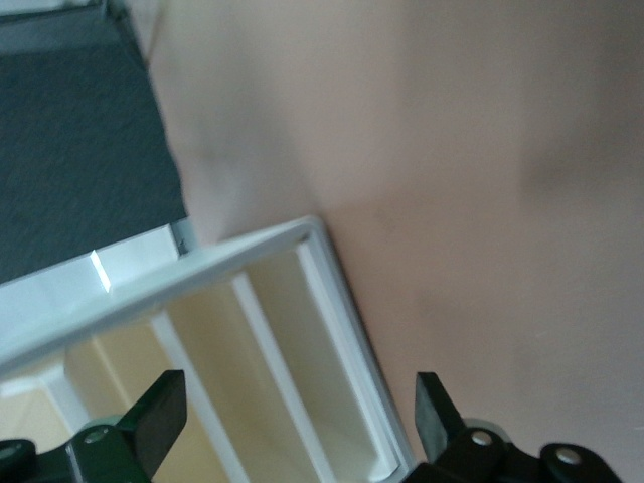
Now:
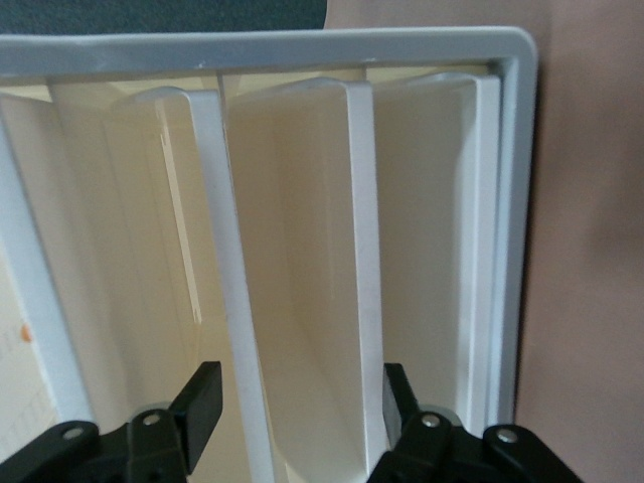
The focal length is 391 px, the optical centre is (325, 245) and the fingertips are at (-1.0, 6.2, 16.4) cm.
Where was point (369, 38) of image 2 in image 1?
[231, 257]
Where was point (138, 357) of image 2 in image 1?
out of view
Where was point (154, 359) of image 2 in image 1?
out of view
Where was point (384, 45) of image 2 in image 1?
[241, 257]
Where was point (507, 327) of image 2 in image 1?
[368, 363]
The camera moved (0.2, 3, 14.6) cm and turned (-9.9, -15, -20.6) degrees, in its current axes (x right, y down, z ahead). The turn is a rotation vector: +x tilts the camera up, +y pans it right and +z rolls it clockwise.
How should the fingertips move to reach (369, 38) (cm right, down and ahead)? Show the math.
Match in image 1: (231, 257)
Lens distortion: small
Corrected for the turn = (231, 257) rotated by (9.9, 15, 20.6) degrees = (346, 175)
Shift in y = 175 − 38 = 137 px
Pixels from centre = 175 − 245 = -70 px
Depth = (focal length × move down − pixels from centre × move ahead) ÷ shift = (391 × 3 − (-70) × 14.6) ÷ 137 = (1173 − (-1022)) ÷ 137 = 2195 ÷ 137 = 16.0 cm
Right of the camera = (x − centre x) × depth ÷ focal length = (369 − 325) × 16.0 ÷ 391 = 1.8 cm
Down from the camera = (y − centre y) × depth ÷ focal length = (38 − 245) × 16.0 ÷ 391 = -8.5 cm
From the fingertips = (right, down, depth) − fingertips = (1.8, -8.5, 16.0) − (-1.0, 6.2, 16.4) = (2.8, -14.7, -0.4) cm
Between the fingers? no
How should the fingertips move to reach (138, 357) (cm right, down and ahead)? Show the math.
Match in image 1: out of view, so can't triangulate
Estimated depth ≈ 21.3 cm
Right of the camera ≈ -10.3 cm
Down from the camera ≈ 6.2 cm
From the fingertips = (right, down, depth) − fingertips = (-10.3, 6.2, 21.3) − (-1.0, 6.2, 16.4) = (-9.3, 0.0, 4.9) cm
Between the fingers? no
